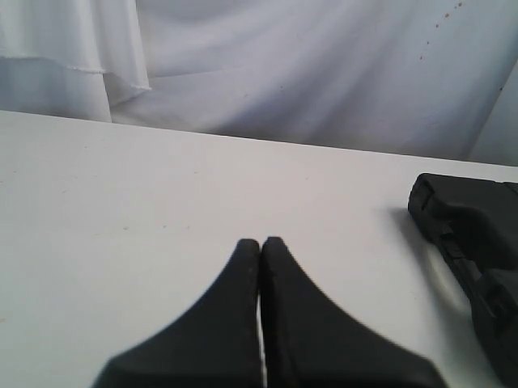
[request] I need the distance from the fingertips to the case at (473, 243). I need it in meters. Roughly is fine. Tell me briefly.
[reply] Estimated at 0.38 meters.
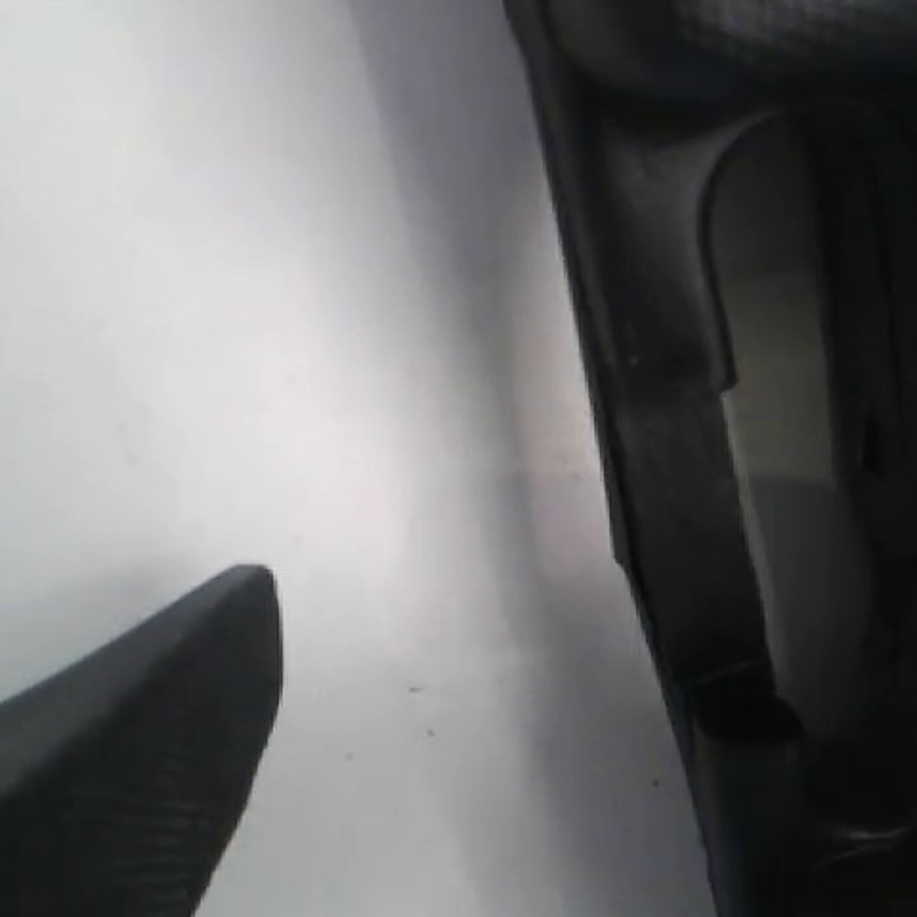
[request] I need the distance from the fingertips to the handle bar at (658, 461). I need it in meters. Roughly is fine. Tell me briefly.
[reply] Estimated at 0.03 meters.
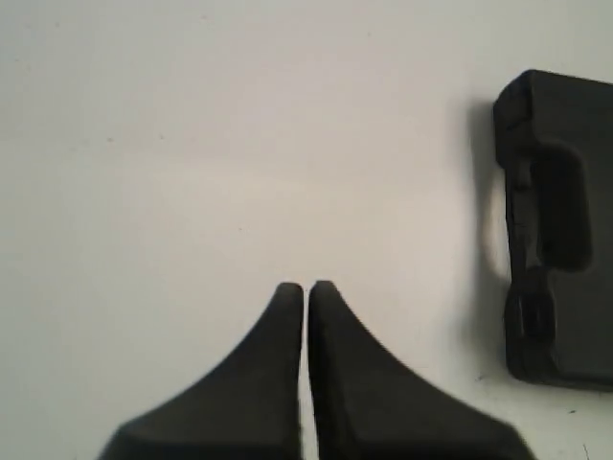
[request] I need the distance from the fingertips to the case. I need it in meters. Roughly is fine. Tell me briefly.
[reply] Estimated at 0.34 meters.
